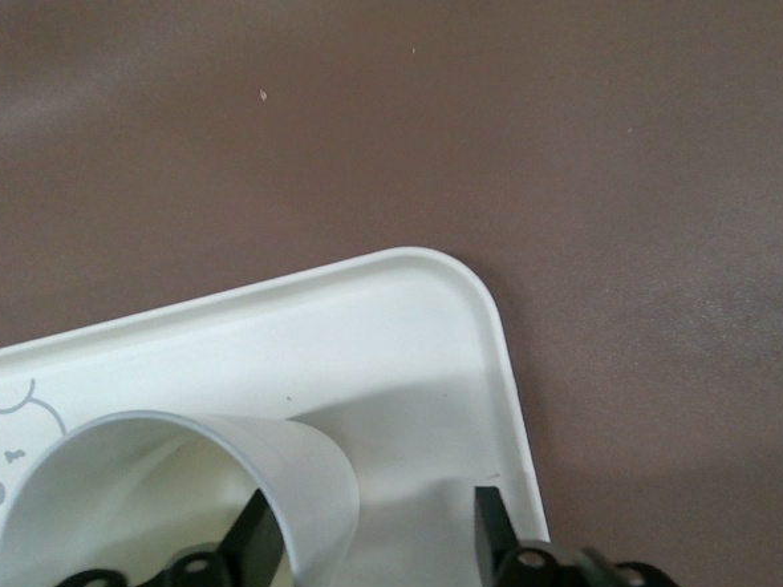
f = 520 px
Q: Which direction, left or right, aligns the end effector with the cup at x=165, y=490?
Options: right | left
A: left
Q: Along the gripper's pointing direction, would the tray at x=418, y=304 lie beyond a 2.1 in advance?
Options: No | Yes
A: No
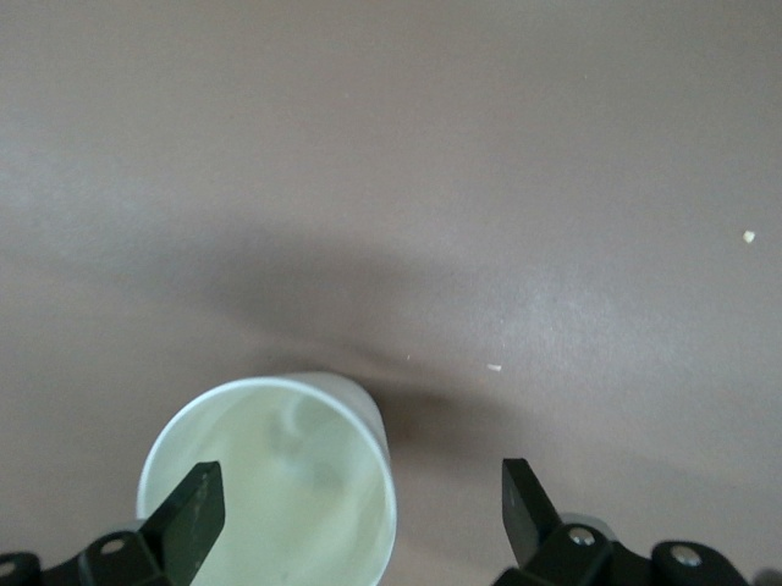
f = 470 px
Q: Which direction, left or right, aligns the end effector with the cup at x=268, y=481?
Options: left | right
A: left
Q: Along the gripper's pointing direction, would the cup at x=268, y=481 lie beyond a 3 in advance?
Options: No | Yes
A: No
